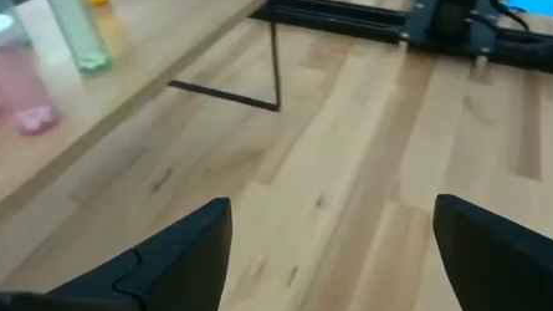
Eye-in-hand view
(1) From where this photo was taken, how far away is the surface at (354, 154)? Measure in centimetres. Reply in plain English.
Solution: The distance between the lens and the surface at (354, 154) is 41.9 centimetres.
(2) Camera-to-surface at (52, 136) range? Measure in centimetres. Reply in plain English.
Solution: The picture puts the surface at (52, 136) at a depth of 23.2 centimetres.
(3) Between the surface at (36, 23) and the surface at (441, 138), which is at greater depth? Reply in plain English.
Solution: In this photo, of the surface at (36, 23) and the surface at (441, 138), the more distant one is the surface at (441, 138).
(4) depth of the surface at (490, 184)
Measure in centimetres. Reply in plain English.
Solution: From where the picture was taken, the surface at (490, 184) is about 37.9 centimetres away.
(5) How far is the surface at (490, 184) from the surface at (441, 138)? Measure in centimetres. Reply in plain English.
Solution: The Euclidean distance from the surface at (490, 184) to the surface at (441, 138) measures 7.4 centimetres.
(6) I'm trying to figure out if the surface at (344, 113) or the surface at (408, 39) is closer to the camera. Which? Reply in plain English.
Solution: Weighing the surface at (344, 113) against the surface at (408, 39) for camera distance, the nearer is the surface at (344, 113).
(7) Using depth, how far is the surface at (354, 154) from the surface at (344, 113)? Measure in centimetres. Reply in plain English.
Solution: Taking depth into account, the surface at (354, 154) and the surface at (344, 113) are 7.1 centimetres apart.
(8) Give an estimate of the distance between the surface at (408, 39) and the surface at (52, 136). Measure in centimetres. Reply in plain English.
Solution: The surface at (408, 39) and the surface at (52, 136) are 47.1 centimetres apart.
